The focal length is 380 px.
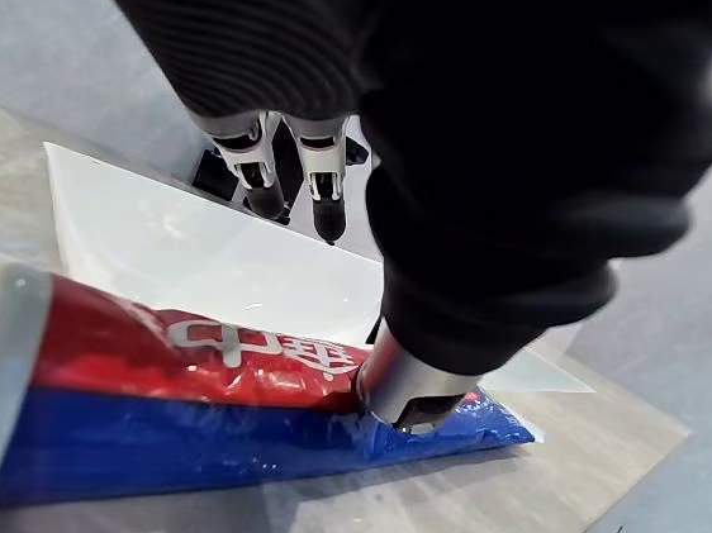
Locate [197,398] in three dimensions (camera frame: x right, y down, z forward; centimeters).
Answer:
(-3.4, 2.8, 8.3)

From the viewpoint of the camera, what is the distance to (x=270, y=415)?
90 mm

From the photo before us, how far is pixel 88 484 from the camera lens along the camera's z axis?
67 mm

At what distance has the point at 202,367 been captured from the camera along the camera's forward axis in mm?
89

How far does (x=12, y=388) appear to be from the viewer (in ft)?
0.203

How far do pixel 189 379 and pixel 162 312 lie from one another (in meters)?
0.023

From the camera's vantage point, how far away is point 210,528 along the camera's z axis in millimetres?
77

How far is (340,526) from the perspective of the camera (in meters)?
0.090

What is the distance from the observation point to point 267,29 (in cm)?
6.3

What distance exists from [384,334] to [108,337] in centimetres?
5.7

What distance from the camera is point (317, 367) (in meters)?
0.108

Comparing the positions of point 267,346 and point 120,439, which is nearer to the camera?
point 120,439

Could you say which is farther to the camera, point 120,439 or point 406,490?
point 406,490

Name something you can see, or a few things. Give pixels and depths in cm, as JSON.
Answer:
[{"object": "toothpaste tube", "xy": [148, 405], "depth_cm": 7.5}]

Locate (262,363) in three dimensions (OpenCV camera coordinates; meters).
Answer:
(-0.024, 0.025, 0.099)

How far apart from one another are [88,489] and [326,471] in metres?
0.056

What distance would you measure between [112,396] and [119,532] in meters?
0.023

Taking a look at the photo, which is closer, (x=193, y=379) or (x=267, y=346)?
(x=193, y=379)
